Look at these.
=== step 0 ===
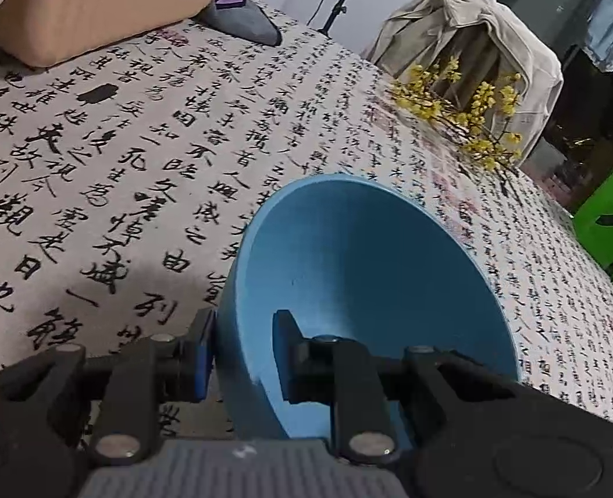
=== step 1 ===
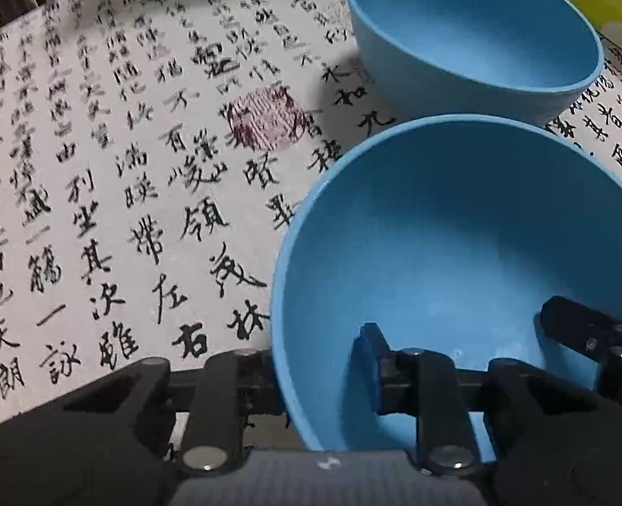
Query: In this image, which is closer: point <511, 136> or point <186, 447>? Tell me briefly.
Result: Should be point <186, 447>.
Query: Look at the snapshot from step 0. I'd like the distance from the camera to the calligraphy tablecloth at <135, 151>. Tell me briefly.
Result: Somewhere near 28.6 centimetres.
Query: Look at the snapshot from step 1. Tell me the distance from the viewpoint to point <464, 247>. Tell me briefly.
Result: Around 18.1 centimetres.
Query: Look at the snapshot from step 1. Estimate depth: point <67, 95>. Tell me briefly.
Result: About 27.3 centimetres from the camera.
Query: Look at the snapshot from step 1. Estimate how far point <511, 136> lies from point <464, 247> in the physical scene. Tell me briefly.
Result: Estimated: 5.5 centimetres.
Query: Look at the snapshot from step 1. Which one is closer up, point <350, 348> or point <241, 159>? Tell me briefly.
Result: point <350, 348>
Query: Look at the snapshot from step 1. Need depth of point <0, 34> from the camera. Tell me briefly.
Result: Somewhere near 33.5 centimetres.
